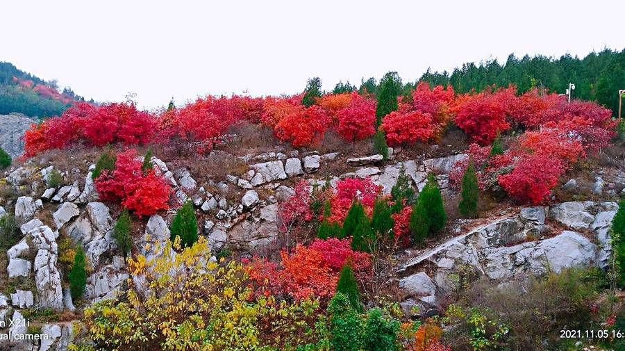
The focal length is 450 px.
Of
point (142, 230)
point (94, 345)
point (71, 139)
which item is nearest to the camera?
point (94, 345)

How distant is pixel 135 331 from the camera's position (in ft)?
47.1

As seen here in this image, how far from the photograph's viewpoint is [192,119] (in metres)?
31.1

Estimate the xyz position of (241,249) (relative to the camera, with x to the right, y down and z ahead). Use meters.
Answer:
(-4.29, 4.48, 26.95)

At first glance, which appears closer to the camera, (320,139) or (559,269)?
(559,269)

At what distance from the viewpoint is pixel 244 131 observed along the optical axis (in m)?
35.3

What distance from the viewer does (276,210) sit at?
28.4 m

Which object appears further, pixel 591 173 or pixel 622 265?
pixel 591 173

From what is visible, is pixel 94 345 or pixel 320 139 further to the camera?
pixel 320 139

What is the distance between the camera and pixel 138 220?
26016 millimetres

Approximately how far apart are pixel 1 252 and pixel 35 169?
6.81m

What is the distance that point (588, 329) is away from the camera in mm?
16406

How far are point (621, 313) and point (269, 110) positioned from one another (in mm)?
26102

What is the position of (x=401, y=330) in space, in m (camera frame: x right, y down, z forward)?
(2.92, 5.07, 14.64)

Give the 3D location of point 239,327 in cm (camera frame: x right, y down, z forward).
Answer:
(-217, 454, 1336)

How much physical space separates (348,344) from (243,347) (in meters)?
3.11

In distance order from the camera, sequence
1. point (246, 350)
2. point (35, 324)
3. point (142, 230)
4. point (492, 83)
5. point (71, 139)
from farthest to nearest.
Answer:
point (492, 83) > point (71, 139) > point (142, 230) > point (35, 324) > point (246, 350)

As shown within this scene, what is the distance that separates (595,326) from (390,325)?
28.9 feet

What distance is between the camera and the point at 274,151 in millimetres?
32344

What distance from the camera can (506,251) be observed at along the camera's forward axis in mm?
22094

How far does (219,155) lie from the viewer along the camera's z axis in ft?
104

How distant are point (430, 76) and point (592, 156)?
34.8 m

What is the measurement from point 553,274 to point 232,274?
12587 millimetres
